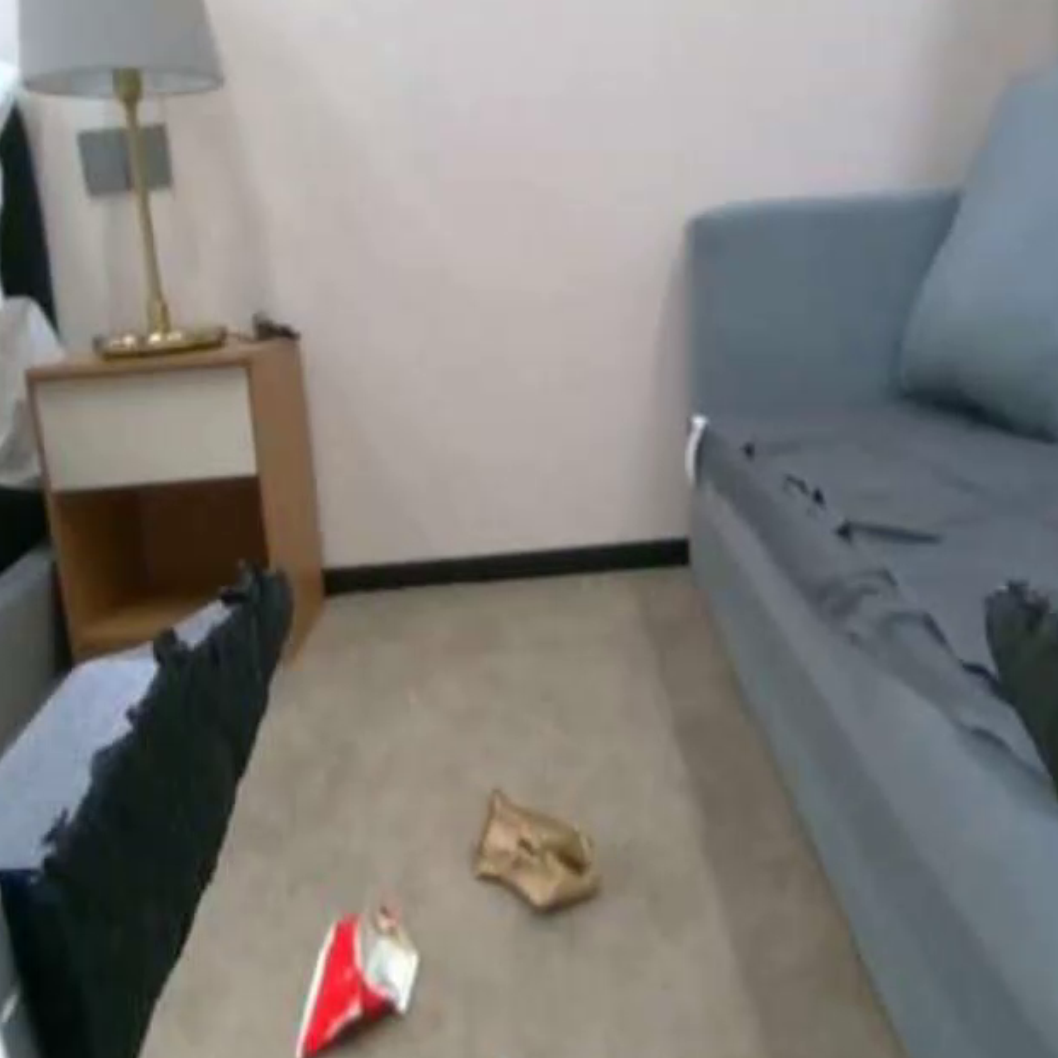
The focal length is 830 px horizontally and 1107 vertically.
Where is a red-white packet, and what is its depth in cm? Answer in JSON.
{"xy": [367, 968], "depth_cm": 84.6}
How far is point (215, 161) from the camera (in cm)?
168.1
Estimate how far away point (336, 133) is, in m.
1.678
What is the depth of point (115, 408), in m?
1.434
